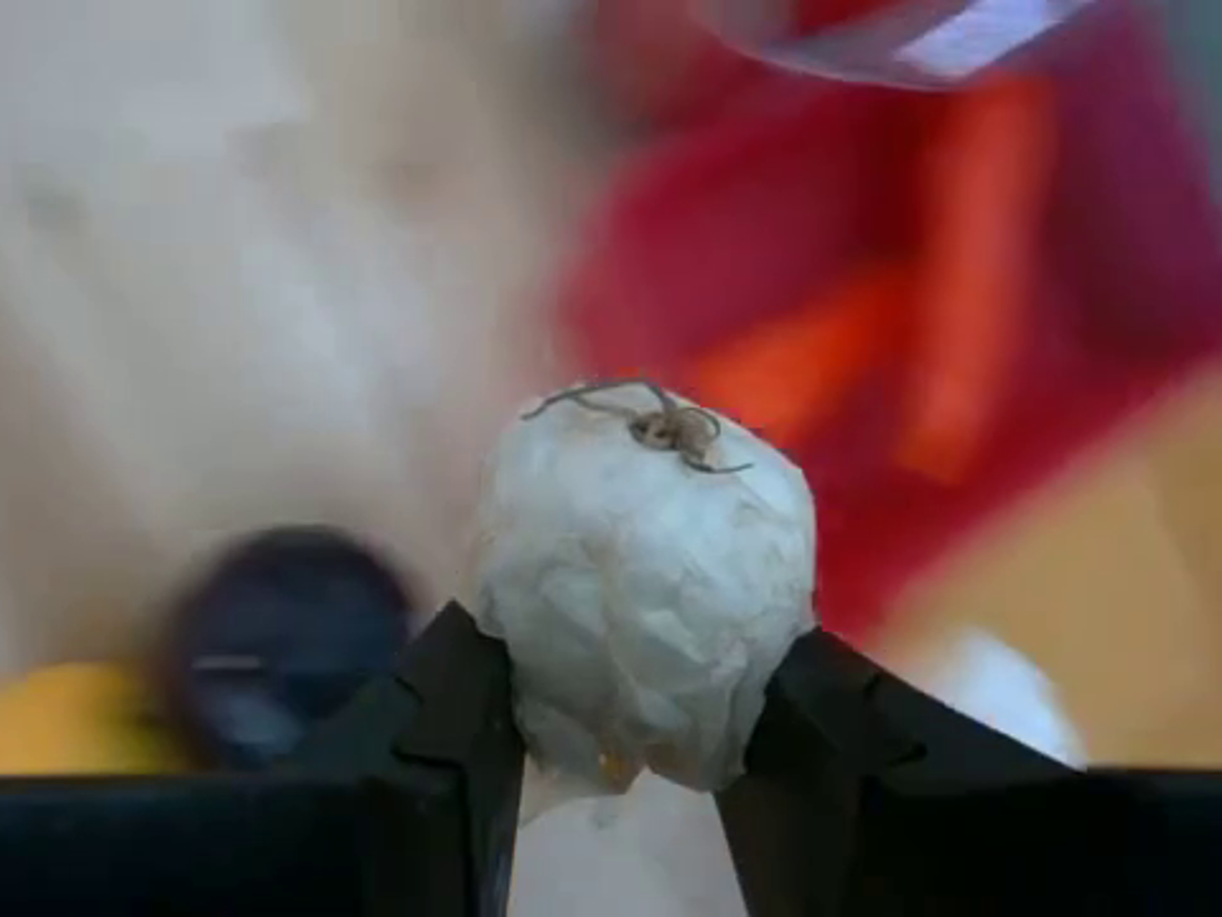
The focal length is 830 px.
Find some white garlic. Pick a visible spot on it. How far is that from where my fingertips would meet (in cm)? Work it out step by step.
Where the fingertips would meet: at (605, 605), depth ≈ 10.9 cm
White garlic: at (645, 551), depth ≈ 8.4 cm
Forward = object depth - fingertip depth = 8.4 - 10.9 = -2.5 cm
Right of the fingertips ≈ 0.2 cm
Down from the fingertips ≈ -1.0 cm
Total distance = √(forward² + right² + down²) = √((-2.5)² + 0.2² + (-1.0)²) = 2.7 cm
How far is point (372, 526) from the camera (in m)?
0.232
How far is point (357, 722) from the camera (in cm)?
6.5
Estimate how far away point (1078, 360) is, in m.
0.265
